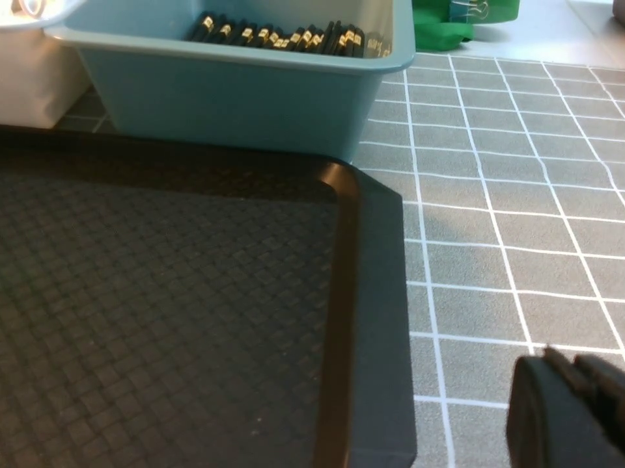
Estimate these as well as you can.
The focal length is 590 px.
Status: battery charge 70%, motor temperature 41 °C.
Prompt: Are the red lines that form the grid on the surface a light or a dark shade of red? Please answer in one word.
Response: White

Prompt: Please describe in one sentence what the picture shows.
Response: A black tray with a textured base lies beside a grey surface marked with a grid, with a blue bin of dark, slender objects behind it and part of a dark gripper at the lower right.

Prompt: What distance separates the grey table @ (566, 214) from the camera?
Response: 35.5 cm

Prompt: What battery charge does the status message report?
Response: 70%

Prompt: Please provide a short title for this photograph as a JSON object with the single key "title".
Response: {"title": "Black Tray and Blue Bin on a Tiled Surface"}

